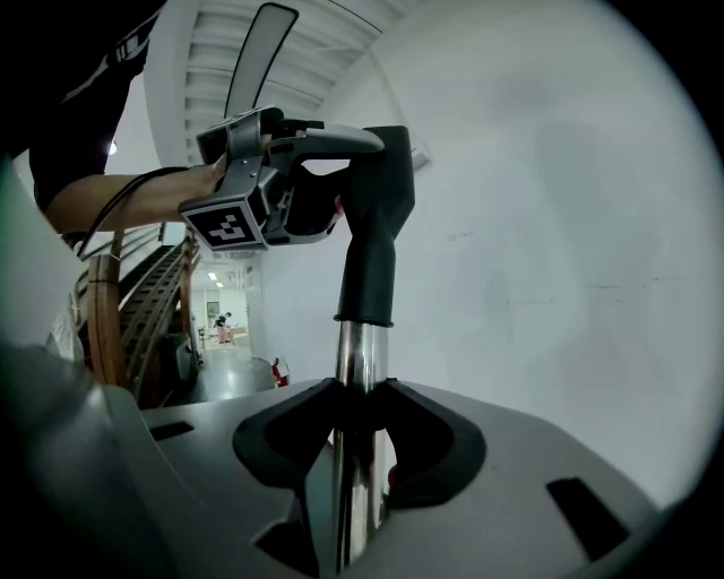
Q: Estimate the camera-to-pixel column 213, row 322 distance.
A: Approximately 4455 mm
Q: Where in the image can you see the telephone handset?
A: I can't see the telephone handset here.
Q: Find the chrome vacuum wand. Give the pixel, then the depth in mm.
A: column 360, row 373, 97 mm
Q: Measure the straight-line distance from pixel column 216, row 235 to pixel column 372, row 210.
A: Approximately 129 mm
